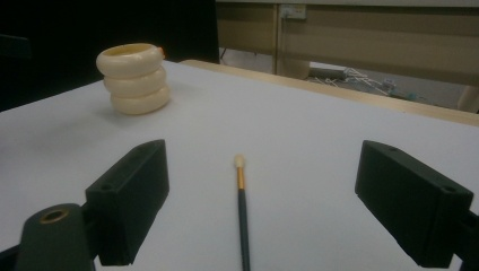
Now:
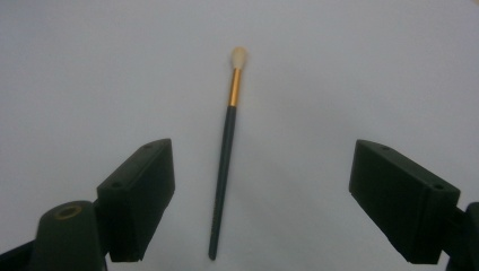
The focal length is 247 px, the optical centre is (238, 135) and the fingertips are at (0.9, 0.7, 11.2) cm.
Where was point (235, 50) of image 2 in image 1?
[236, 156]
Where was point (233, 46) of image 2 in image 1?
[234, 155]
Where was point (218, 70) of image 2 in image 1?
[226, 171]
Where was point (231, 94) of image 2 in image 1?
[238, 182]
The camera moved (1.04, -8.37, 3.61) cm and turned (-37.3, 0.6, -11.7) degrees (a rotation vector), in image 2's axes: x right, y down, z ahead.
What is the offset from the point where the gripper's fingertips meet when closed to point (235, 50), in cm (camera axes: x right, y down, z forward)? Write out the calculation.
In image 1: (236, 156)
Lens distortion: small
Corrected for the turn = (236, 156) rotated by (37.3, -0.6, 11.7) degrees = (247, -22)
Shift in y = -22 - 50 = -72 px
Pixels from centre = -22 - 135 = -157 px
Depth = (focal length * move down - pixels from centre * move ahead) / shift = (247 * (-8.37) - (-157) * 3.61) / (-72) = (-2067.39 - (-566.77)) / (-72) = -1500.62 / (-72) = 20.8 cm
Right of the camera = (x - centre x) * depth / focal length = (235 - 238) * 20.8 / 247 = -0.3 cm
Down from the camera = (y - centre y) * depth / focal length = (50 - 135) * 20.8 / 247 = -7.2 cm
Offset = (right, down, depth) - fingertips = (-0.3, -7.2, 20.8) - (0.9, 0.7, 11.2) = (-1.2, -7.9, 9.6) cm
Between the fingers? no
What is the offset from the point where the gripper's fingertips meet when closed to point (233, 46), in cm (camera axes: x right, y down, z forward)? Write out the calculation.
In image 1: (234, 155)
Lens distortion: small
Corrected for the turn = (234, 155) rotated by (37.3, -0.6, 11.7) degrees = (245, -24)
Shift in y = -24 - 46 = -70 px
Pixels from centre = -24 - 135 = -159 px
Depth = (focal length * move down - pixels from centre * move ahead) / shift = (247 * (-8.37) - (-159) * 3.61) / (-70) = (-2067.39 - (-573.99)) / (-70) = -1493.4 / (-70) = 21.3 cm
Right of the camera = (x - centre x) * depth / focal length = (233 - 238) * 21.3 / 247 = -0.4 cm
Down from the camera = (y - centre y) * depth / focal length = (46 - 135) * 21.3 / 247 = -7.7 cm
Offset = (right, down, depth) - fingertips = (-0.4, -7.7, 21.3) - (0.9, 0.7, 11.2) = (-1.3, -8.4, 10.1) cm
Between the fingers? no
